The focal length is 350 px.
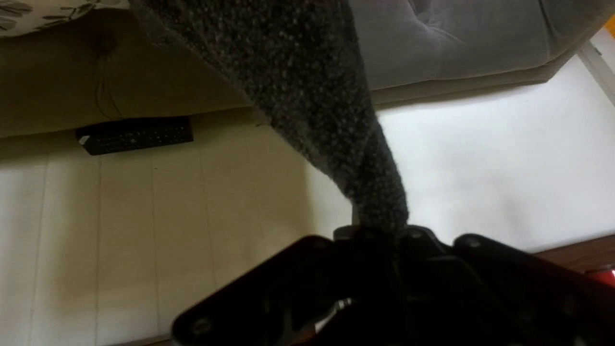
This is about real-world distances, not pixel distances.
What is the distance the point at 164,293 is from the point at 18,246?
228 mm

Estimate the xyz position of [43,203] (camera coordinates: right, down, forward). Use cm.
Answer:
(-41.3, 4.3, 54.7)

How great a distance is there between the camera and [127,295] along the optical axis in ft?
1.641

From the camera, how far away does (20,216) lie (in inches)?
21.00

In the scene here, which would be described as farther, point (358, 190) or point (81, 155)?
point (81, 155)

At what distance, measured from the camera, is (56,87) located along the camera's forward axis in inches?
18.48

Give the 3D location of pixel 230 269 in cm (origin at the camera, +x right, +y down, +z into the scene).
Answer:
(-11.9, 14.1, 52.9)

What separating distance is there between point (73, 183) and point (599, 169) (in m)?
0.934

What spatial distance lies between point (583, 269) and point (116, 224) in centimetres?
70.0

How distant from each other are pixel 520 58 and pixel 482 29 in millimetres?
103

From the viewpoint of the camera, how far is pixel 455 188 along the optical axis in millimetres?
624

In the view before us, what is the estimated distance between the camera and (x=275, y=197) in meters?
0.587

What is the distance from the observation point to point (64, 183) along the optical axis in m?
0.563

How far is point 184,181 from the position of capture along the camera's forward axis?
1.912ft

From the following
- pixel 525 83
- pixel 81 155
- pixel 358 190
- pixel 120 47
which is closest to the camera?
pixel 358 190

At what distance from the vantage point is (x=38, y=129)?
484 millimetres

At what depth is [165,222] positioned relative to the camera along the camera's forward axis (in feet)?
1.806

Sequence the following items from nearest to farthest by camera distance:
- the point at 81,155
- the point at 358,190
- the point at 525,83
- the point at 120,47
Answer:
the point at 358,190 < the point at 120,47 < the point at 81,155 < the point at 525,83

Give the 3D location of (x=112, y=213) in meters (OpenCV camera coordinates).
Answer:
(-0.307, 0.059, 0.549)

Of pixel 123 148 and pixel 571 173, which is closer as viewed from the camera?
pixel 123 148

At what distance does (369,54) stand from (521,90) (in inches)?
15.64

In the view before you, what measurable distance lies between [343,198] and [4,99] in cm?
49.6

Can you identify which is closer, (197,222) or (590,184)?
(197,222)
